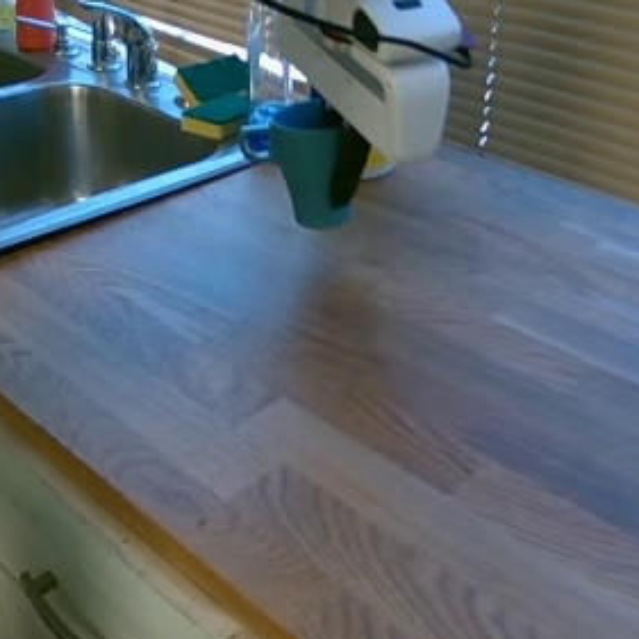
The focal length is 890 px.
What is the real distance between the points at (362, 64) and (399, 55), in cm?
6.6
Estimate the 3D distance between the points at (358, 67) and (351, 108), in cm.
3.3
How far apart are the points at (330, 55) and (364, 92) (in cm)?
5.5
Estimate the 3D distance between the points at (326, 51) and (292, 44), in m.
0.060
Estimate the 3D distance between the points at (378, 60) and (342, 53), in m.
0.073
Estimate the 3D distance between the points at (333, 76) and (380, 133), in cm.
7.6
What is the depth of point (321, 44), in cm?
70.2
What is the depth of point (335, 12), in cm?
62.4
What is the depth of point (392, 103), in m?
0.623
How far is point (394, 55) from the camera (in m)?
0.594
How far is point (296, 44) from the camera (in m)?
0.740
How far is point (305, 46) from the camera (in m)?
0.726
